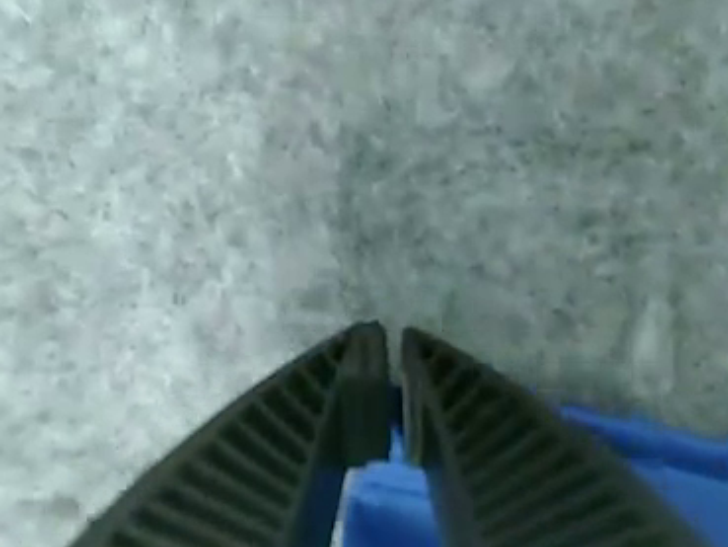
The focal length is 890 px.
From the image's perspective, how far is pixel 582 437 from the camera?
0.333 feet

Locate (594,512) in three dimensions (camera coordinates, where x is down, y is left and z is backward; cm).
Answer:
(2.4, -2.3, -9.1)

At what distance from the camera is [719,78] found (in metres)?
0.117

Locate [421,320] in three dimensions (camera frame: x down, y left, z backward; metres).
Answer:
(0.007, -0.008, -0.128)

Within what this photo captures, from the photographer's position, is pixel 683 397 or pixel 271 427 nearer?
pixel 271 427

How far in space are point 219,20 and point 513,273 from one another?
5.3 centimetres

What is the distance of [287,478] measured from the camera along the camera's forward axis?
10.0 cm

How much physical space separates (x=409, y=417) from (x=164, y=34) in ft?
0.199

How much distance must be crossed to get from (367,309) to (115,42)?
0.050 meters

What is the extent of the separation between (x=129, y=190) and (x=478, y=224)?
0.048 meters

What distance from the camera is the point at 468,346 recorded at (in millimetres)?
128

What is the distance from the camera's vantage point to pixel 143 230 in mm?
127

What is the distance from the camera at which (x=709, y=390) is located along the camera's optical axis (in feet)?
0.418

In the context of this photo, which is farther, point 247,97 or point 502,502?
point 247,97

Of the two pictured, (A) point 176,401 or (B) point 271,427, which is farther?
(A) point 176,401

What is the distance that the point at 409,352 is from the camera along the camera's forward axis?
0.397 feet

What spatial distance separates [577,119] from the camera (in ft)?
0.392

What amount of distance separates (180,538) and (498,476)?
0.109 feet

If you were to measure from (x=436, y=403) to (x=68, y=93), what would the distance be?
6.4 cm

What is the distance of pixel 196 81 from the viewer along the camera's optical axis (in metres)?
0.122

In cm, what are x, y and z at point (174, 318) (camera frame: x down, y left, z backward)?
(0.6, 2.7, -13.0)
